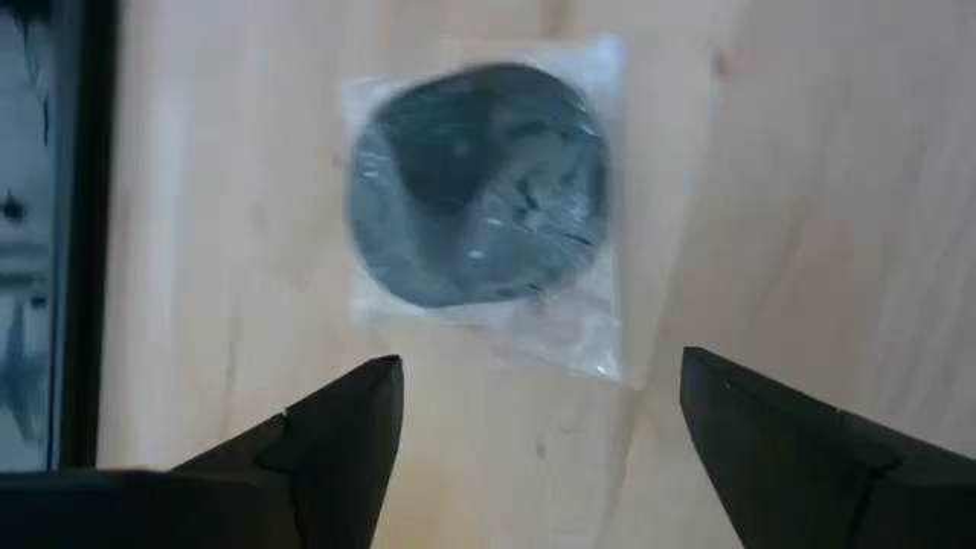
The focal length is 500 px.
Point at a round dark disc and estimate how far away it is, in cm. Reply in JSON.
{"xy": [476, 205], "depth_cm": 16.4}
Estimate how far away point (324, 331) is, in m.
0.203
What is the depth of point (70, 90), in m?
0.258
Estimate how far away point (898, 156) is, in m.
0.113
